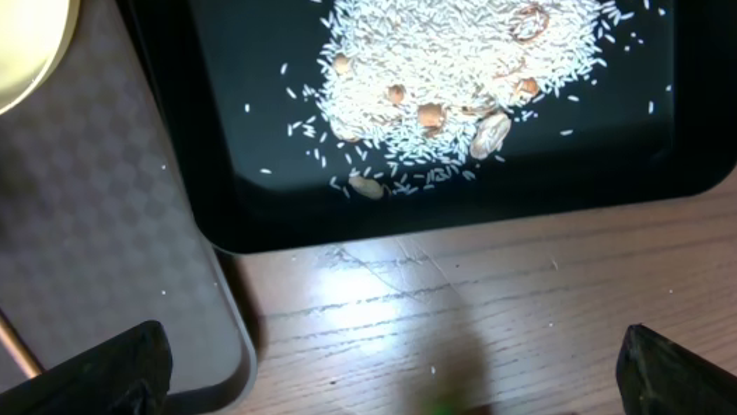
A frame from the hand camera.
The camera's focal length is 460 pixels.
Input: Estimate the camera's range to the point at (486, 41). [centimetres]
Output: 23.2
Input: Point to a black tray. (Use "skip" if it's out of view.)
Output: (699, 157)
